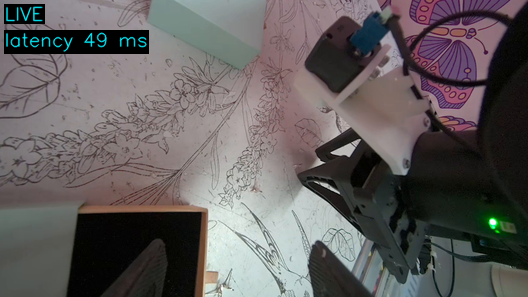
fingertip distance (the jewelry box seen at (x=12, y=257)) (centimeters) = 10
